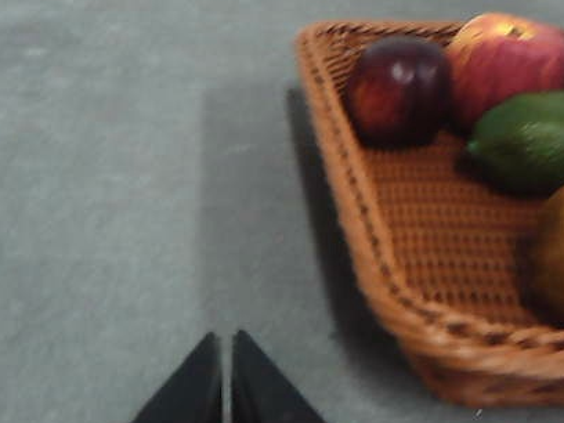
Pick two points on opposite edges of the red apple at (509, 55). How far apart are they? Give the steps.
Actual span ≈ 6.8 cm
Edge pixels: (450, 82), (561, 33)
Span in pixels = sqrt((561 - 450)^2 + (82 - 33)^2) = 121 px
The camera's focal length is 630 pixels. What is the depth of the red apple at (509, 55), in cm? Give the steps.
Distance = focal length * actual span / span in pixels = 630 * 6.8 / 121 = 35.4 cm
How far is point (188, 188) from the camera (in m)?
0.36
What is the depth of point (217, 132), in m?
0.41
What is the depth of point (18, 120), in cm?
41.8
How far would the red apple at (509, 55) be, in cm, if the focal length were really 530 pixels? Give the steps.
Distance = focal length * actual span / span in pixels = 530 * 6.8 / 121 = 29.8 cm
